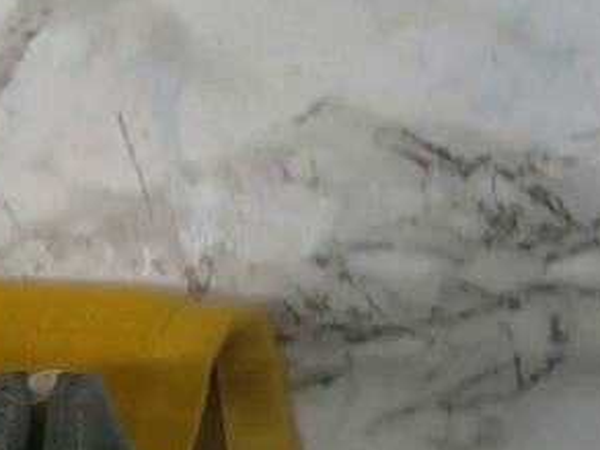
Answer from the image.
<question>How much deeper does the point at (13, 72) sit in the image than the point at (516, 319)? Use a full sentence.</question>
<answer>How much farther the point at (13, 72) is than the point at (516, 319) from the camera: 3.4 cm.</answer>
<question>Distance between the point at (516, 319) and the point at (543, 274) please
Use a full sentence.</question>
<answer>Going straight from the point at (516, 319) to the point at (543, 274) covers 1.0 cm.</answer>
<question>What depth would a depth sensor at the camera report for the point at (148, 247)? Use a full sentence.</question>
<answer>Looking through the camera, the point at (148, 247) is about 21.3 cm away.</answer>
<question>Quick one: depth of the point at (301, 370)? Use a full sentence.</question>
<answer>Looking through the camera, the point at (301, 370) is about 20.3 cm away.</answer>
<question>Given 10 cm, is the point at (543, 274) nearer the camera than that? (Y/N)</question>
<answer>N</answer>
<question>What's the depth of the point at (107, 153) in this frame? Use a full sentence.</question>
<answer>The point at (107, 153) appears at a camera distance of 21.6 cm.</answer>
